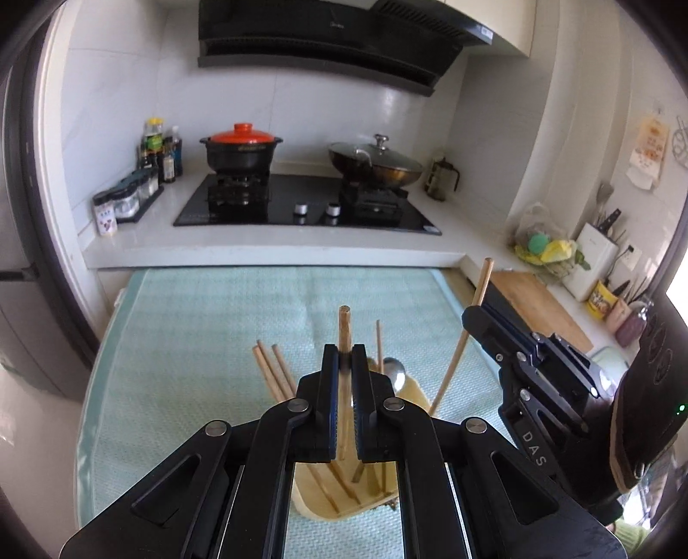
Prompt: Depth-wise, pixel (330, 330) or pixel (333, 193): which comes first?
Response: pixel (330, 330)

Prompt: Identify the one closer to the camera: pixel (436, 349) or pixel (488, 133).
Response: pixel (436, 349)

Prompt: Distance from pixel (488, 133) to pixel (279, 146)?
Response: roughly 816 mm

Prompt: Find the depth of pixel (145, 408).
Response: roughly 277 mm

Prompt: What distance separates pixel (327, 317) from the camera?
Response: roughly 497 mm

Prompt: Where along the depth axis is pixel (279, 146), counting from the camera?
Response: roughly 919 mm

